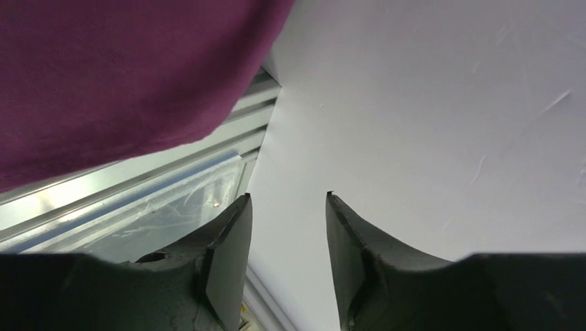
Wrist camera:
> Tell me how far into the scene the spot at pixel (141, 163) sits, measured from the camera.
Roughly 18.3 centimeters
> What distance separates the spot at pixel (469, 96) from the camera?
Roughly 13.8 centimeters
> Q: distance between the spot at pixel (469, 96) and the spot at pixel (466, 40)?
Roughly 2.5 centimeters
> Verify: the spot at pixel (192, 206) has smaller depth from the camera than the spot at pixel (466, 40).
Nope
